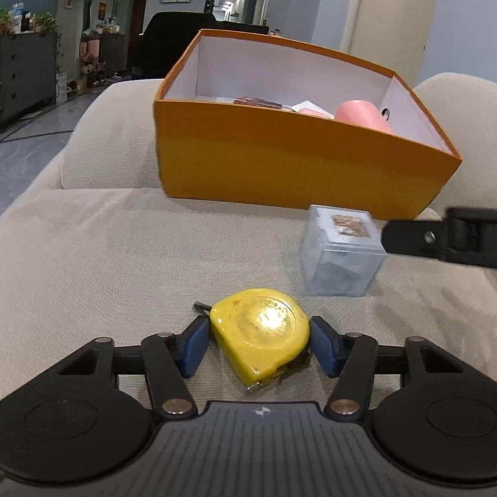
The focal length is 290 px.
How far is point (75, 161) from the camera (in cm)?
32.5
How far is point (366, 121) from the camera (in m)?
0.27
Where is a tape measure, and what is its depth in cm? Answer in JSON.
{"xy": [259, 331], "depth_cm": 13.4}
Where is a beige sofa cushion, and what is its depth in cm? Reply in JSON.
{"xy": [88, 260], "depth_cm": 19.0}
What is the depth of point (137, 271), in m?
0.19
